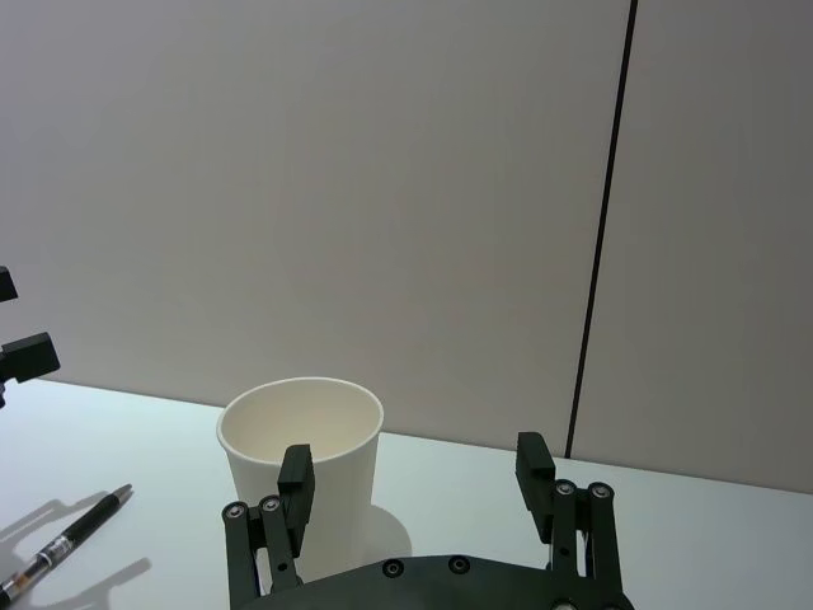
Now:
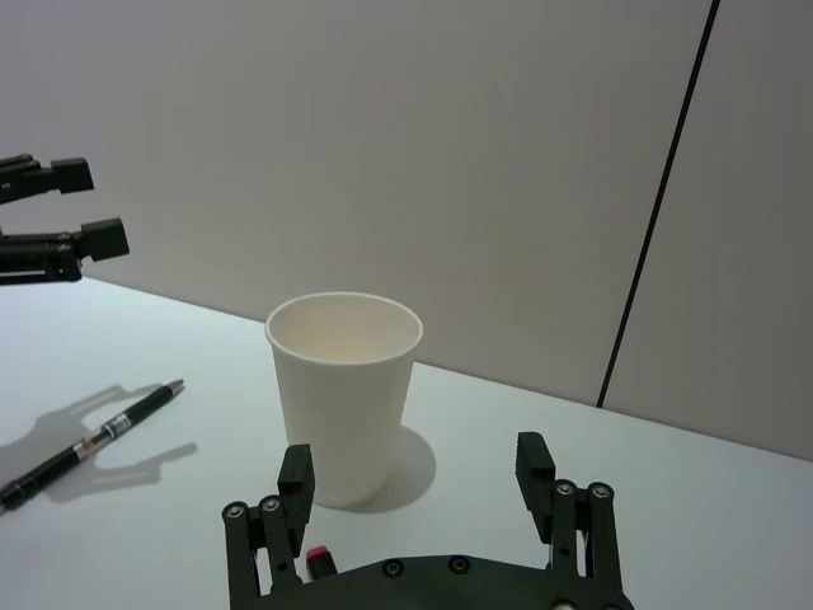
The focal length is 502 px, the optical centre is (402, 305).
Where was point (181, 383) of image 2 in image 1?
[128, 488]
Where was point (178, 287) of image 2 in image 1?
[120, 379]
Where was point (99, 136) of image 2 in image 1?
[24, 231]
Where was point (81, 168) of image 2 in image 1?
[4, 276]
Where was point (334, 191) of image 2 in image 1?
[278, 268]
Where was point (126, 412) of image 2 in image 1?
[66, 533]
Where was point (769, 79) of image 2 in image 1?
[676, 136]
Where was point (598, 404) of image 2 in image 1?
[566, 455]
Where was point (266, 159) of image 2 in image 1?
[204, 242]
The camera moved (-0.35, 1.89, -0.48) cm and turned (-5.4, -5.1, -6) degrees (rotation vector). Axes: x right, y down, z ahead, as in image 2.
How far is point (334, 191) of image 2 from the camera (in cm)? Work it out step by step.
Same point in image 1: (278, 268)
Lens distortion: small
Corrected for the turn = (278, 268) rotated by (5.4, 5.1, 6) degrees = (330, 211)
Disparity in y = 211 − 191 = 20 px
Pixels from centre = 211 − 305 = -94 px
Depth = (focal length × move down − pixels from centre × move ahead) / disparity = (502 × 1.89 − (-94) × (-0.48)) / 20 = (948.78 − 45.12) / 20 = 903.66 / 20 = 45.2 cm
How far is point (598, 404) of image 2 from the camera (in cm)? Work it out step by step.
Same point in image 1: (566, 455)
Lens distortion: small
Corrected for the turn = (566, 455) rotated by (5.4, 5.1, 6) degrees = (598, 427)
Disparity in y = 427 − 404 = 23 px
Pixels from centre = 427 − 305 = 122 px
Depth = (focal length × move down − pixels from centre × move ahead) / disparity = (502 × 1.89 − 122 × (-0.48)) / 23 = (948.78 − (-58.56)) / 23 = 1007.34 / 23 = 43.8 cm
